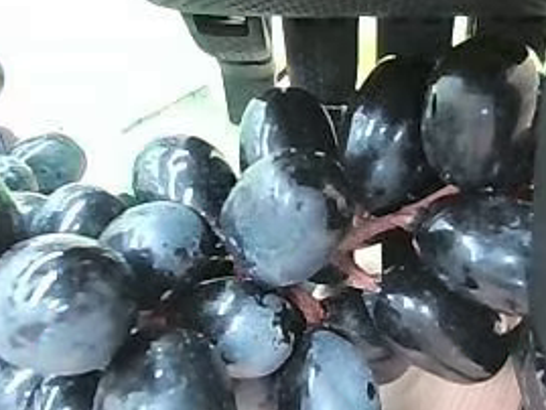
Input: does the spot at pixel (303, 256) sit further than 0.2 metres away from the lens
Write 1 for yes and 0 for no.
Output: 0
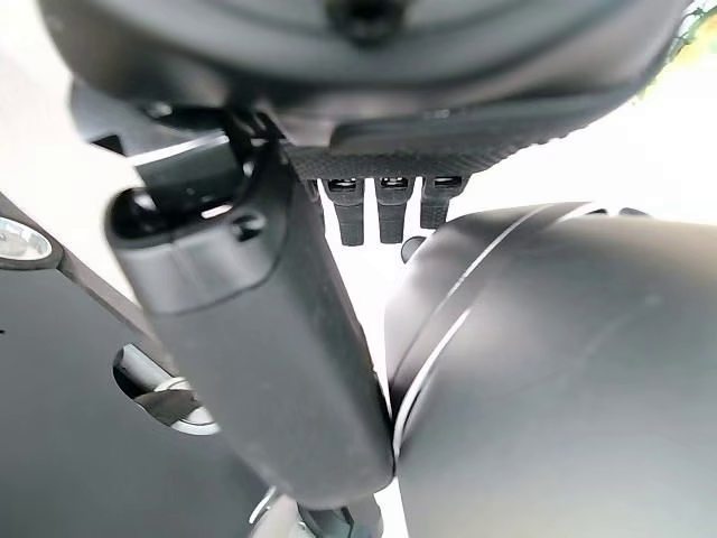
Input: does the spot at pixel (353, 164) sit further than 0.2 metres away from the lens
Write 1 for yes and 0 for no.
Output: 0
